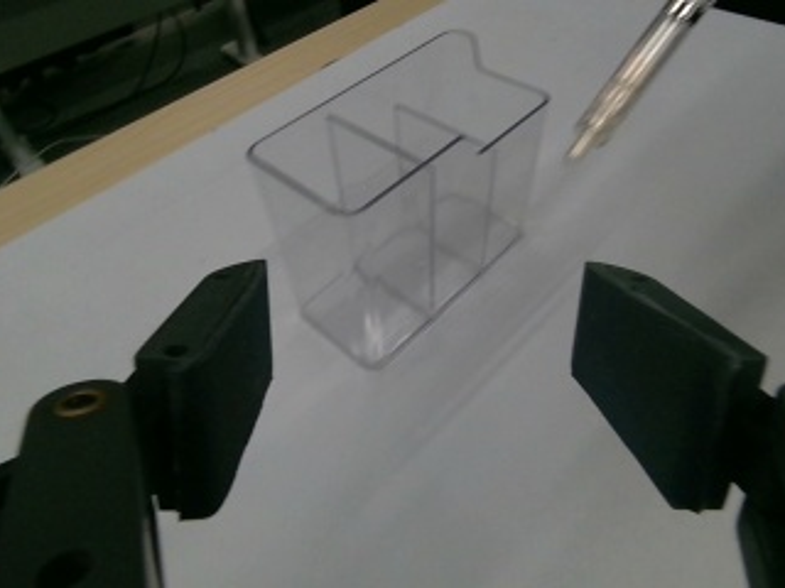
Is the pen seen at column 629, row 74 closer to the image's left edge than to its right edge?
Answer:
no
If I push the pen seen at column 629, row 74 from its left side, will it move away from the centre or toward the centre of the photo?
Answer:
away from the centre
